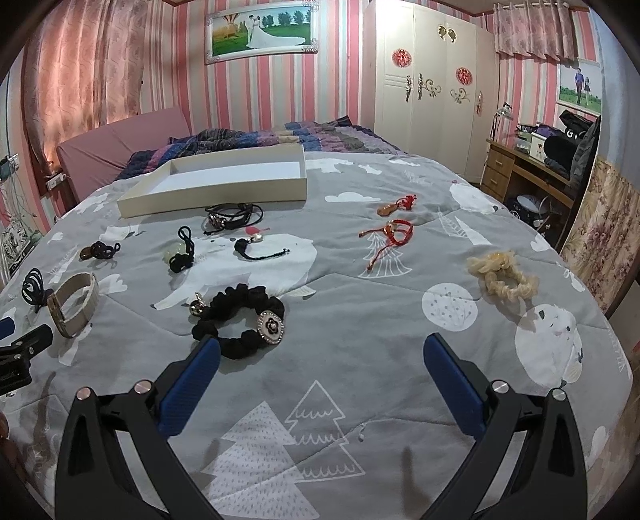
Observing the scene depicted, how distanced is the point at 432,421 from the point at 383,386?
0.040m

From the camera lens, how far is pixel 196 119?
96.10 inches

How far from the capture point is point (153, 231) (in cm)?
28.2

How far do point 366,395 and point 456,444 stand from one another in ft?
0.223

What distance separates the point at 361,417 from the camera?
0.122 meters

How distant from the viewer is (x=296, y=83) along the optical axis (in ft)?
7.623

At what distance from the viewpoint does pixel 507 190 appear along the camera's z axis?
1679 millimetres

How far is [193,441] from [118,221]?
0.390m

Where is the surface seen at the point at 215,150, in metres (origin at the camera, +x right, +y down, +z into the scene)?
(-0.818, -0.868, 1.641)

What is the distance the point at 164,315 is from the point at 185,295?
28mm

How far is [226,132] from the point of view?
66.68 inches

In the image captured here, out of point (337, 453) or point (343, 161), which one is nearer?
point (337, 453)

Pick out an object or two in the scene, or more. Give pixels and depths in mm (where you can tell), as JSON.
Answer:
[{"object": "black scrunchie", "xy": [240, 320], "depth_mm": 178}, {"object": "cream scrunchie", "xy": [502, 276], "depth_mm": 210}, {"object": "red cord bracelet", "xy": [392, 236]}]

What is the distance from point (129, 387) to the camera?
0.119 m

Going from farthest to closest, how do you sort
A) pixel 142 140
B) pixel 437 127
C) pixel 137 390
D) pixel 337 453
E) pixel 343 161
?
pixel 437 127 > pixel 142 140 > pixel 343 161 > pixel 337 453 > pixel 137 390

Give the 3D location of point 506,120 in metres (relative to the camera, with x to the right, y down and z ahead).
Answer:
(2.171, -1.666, 1.901)

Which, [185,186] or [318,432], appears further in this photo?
[185,186]

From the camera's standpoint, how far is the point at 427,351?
99 millimetres
